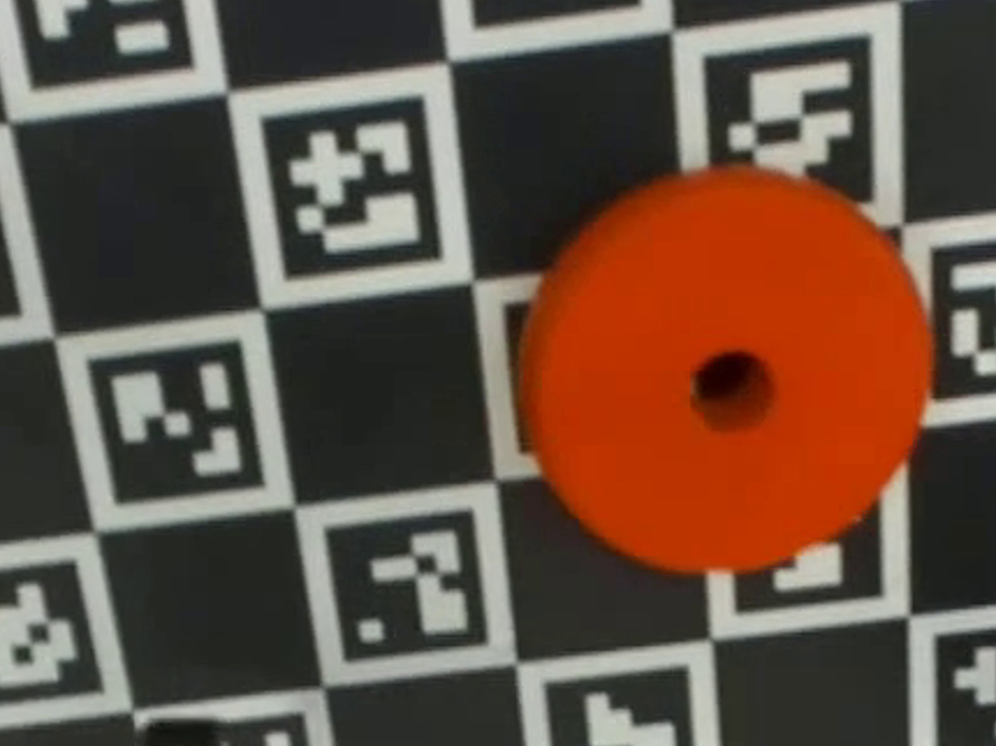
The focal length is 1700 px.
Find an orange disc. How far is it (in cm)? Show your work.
Location: (721, 337)
Opposite edges: (540, 461), (909, 276)
Size in the image = √((909 − 540)² + (461 − 276)²) = 413 px
Real size ≈ 3.6 cm
Distance from the camera = focal length × real size / size in the image = 1700 × 3.6 / 413 = 14.8 cm
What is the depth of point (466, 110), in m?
0.153
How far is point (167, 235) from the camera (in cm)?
15.8
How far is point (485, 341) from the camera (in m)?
0.162
